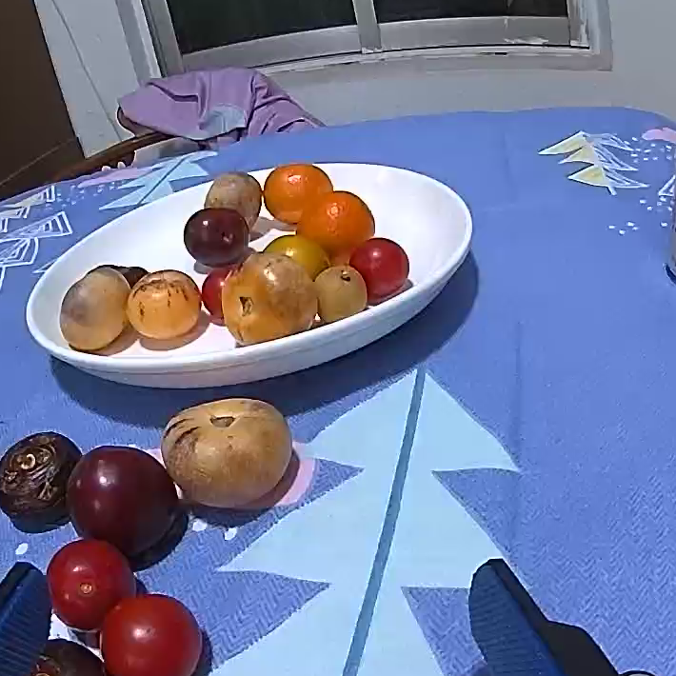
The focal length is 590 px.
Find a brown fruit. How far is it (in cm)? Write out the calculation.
Position in the image: (271, 299)
Edge pixels: (223, 306), (314, 285)
Apparent size = √((314 - 223)² + (306 - 285)²) = 93 px
True size ≈ 4.2 cm
Distance from the camera = focal length × true size / apparent size = 590 × 4.2 / 93 = 26.6 cm
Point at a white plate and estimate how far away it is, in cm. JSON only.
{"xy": [420, 213], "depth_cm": 33.5}
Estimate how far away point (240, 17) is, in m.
1.302
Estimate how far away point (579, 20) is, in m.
1.043
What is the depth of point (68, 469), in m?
0.230
